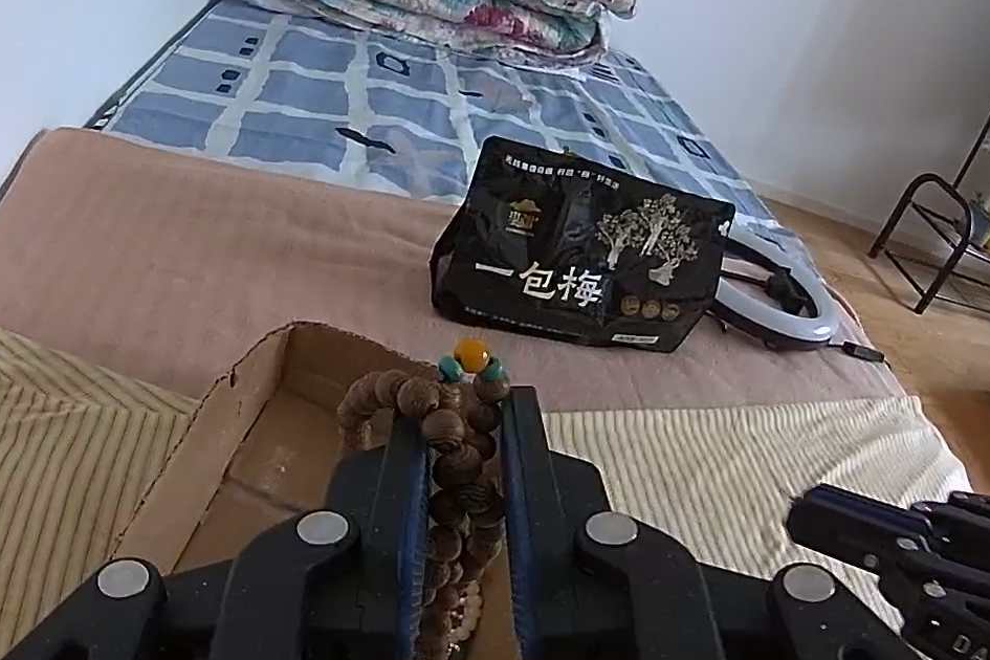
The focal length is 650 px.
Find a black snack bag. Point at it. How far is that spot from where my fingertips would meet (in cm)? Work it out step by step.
Where the fingertips would meet: at (462, 408), depth ≈ 13.1 cm
Black snack bag: at (567, 247), depth ≈ 50.7 cm
Forward = object depth - fingertip depth = 50.7 - 13.1 = 37.6 cm
Right of the fingertips ≈ 8.2 cm
Down from the fingertips ≈ -2.8 cm
Total distance = √(forward² + right² + down²) = √(37.6² + 8.2² + (-2.8)²) = 38.6 cm
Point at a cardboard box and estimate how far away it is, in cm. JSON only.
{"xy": [259, 451], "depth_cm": 34.6}
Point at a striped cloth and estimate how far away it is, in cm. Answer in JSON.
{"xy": [26, 460], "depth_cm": 28.2}
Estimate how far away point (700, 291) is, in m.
0.529
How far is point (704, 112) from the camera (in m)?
1.854
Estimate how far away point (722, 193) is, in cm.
102.0
